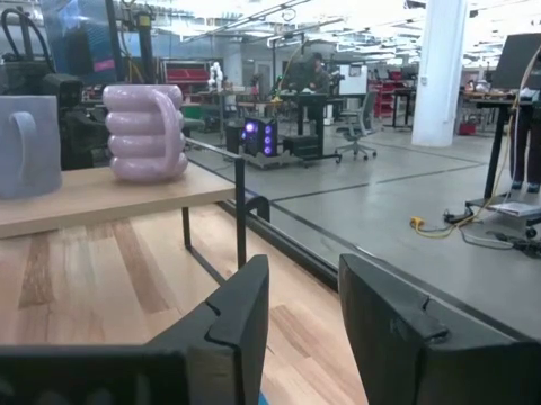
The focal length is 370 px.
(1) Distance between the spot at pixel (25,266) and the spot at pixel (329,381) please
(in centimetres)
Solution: ~47.9 cm.
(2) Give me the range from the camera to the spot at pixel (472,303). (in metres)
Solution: ~1.955 m.
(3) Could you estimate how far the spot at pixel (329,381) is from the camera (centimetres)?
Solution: ~32.8 cm.
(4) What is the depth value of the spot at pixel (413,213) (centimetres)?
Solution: ~326.3 cm.
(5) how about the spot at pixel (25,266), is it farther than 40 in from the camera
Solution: No.
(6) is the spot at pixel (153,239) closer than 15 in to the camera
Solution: No.
